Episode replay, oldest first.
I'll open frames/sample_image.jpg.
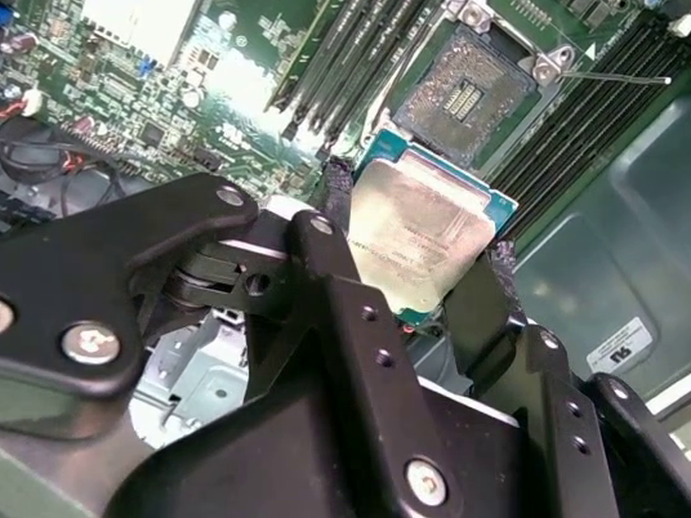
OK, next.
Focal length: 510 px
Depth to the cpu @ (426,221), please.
Maybe 6 in.

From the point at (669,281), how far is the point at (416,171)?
Looks like 6 in.

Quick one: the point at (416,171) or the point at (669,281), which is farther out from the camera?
I'd go with the point at (669,281).

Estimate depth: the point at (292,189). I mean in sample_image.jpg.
Around 12 in.

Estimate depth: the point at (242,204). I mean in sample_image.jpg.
About 4 in from the camera.

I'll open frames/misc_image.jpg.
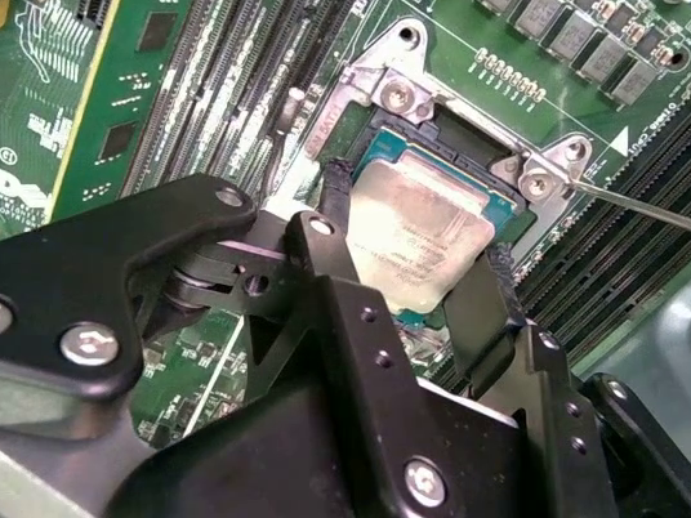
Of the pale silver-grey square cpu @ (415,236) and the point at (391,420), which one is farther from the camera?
I'd go with the pale silver-grey square cpu @ (415,236).

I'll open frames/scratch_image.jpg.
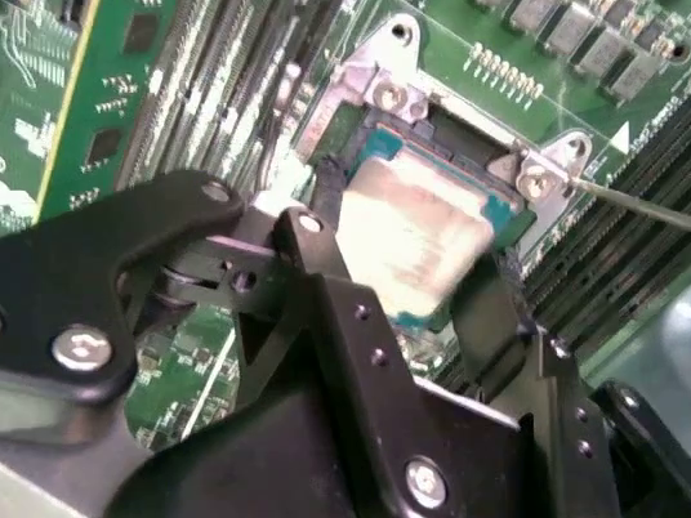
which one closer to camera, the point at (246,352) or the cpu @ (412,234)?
The point at (246,352) is closer.

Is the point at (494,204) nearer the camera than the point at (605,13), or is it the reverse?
The point at (605,13) is nearer.

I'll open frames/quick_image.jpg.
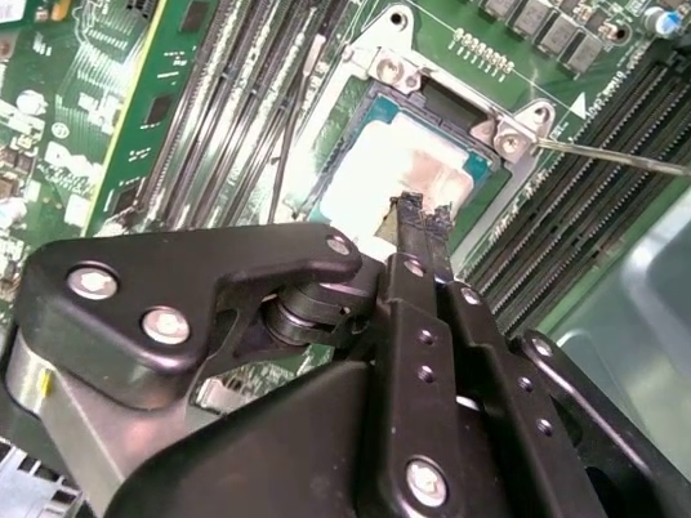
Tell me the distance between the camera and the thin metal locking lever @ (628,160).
It's roughly 5 in from the lens.

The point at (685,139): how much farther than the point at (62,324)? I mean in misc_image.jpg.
Depth difference is 3 in.

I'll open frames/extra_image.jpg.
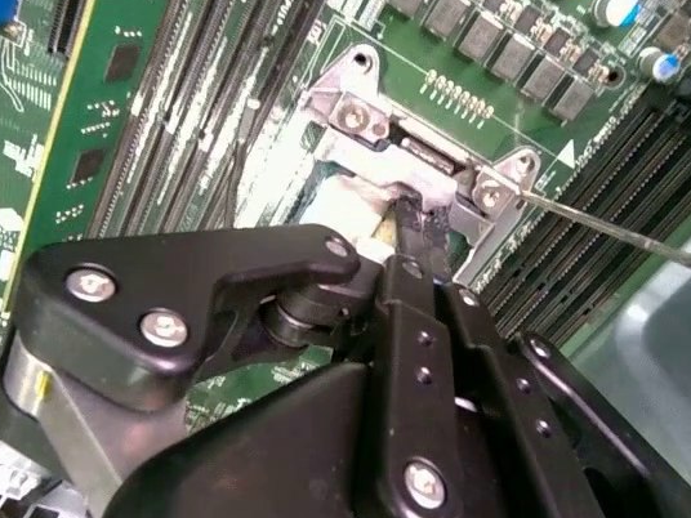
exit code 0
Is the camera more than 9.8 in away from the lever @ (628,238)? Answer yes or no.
No

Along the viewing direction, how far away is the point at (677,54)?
Estimated at 5 in.

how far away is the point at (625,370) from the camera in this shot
6 in.

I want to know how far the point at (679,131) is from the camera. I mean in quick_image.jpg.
It's 7 in away.

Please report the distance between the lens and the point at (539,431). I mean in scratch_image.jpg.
3 in, roughly.

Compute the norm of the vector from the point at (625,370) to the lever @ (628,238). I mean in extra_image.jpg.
Estimated: 3 in.

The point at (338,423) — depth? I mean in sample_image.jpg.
It's roughly 3 in from the lens.

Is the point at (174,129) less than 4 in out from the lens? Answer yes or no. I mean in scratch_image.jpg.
No

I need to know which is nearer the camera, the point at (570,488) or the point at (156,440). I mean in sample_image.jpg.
The point at (570,488) is closer to the camera.

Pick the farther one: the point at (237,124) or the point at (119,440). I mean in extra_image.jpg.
The more distant is the point at (237,124).

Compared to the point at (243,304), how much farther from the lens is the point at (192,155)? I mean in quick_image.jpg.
Around 3 in, I think.

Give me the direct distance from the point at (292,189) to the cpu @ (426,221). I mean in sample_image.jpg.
About 7 in.

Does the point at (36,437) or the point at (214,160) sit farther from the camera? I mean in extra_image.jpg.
I think the point at (214,160).

